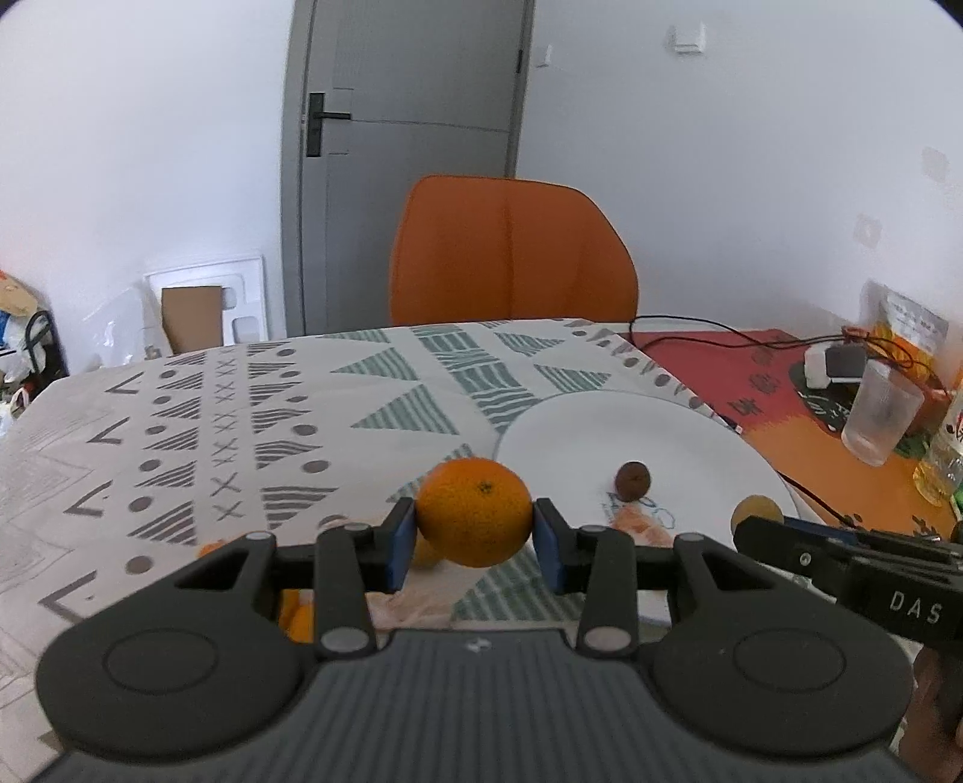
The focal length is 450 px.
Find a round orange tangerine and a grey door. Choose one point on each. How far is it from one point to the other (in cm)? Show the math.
Round orange tangerine: pixel (476, 512), depth ≈ 13.2 cm
Grey door: pixel (410, 151), depth ≈ 143.6 cm
Offset across the image ≈ 97.8 cm
Depth offset = 143.6 - 13.2 = 130.4 cm
Distance = √(offset across the image² + depth offset²) = √(97.8² + 130.4²) = 163.0 cm
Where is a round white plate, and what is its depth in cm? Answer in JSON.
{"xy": [662, 440], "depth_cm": 32.6}
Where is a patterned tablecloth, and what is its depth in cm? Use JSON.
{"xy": [253, 422], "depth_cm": 32.0}
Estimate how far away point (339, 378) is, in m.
0.390
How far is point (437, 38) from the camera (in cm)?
122.3
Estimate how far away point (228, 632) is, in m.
0.055
